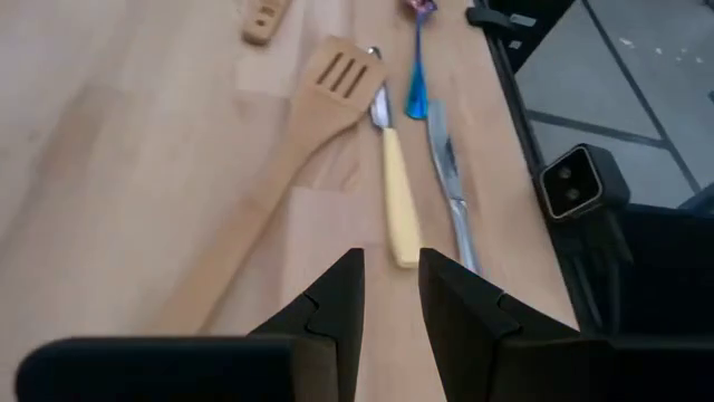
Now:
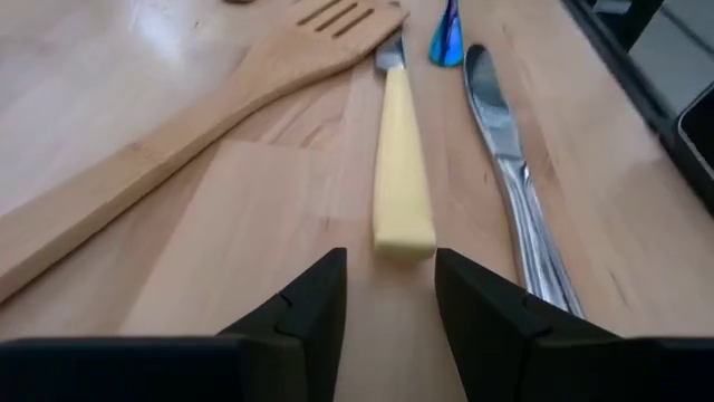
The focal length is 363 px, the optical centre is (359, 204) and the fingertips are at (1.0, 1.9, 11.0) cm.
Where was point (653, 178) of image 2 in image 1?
[527, 208]
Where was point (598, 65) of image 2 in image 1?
[507, 118]
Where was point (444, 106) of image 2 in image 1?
[417, 155]
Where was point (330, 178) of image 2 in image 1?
[361, 214]
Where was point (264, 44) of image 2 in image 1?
[300, 103]
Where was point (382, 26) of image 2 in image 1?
[373, 85]
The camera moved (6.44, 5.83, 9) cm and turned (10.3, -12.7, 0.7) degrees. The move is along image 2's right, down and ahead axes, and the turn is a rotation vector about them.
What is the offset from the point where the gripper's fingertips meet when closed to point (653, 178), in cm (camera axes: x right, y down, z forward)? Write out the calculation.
In image 1: (527, 208)
Lens distortion: small
Without the rotation = (527, 208) rotated by (-10.3, 12.7, -0.7) degrees = (643, 277)
Parallax in y = 277 - 178 = 99 px
Pixels from centre = 277 - 204 = 73 px
Depth = (focal length × move down - pixels from centre × move ahead) / parallax = (363 × 5.83 - 73 × 9) / 99 = (2116.29 - 657) / 99 = 1459.29 / 99 = 14.7 cm
Right of the camera ≈ 12.1 cm
Down from the camera ≈ -1.1 cm
Offset = (right, down, depth) - fingertips = (12.1, -1.1, 14.7) - (1.0, 1.9, 11.0) = (11.1, -3.0, 3.7) cm
Is that point where the fingertips would close? no
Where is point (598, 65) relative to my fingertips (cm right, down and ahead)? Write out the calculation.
In image 1: (507, 118)
Lens distortion: small
Without the rotation = (507, 118) rotated by (-10.3, 12.7, -0.7) degrees = (605, 176)
Parallax in y = 176 - 65 = 111 px
Pixels from centre = 176 - 204 = -28 px
Depth = (focal length × move down - pixels from centre × move ahead) / parallax = (363 × 5.83 - (-28) × 9) / 111 = (2116.29 - (-252)) / 111 = 2368.29 / 111 = 21.3 cm
Right of the camera ≈ 14.2 cm
Down from the camera ≈ -8.3 cm
Offset = (right, down, depth) - fingertips = (14.2, -8.3, 21.3) - (1.0, 1.9, 11.0) = (13.2, -10.2, 10.3) cm
Is that point where the fingertips would close? no
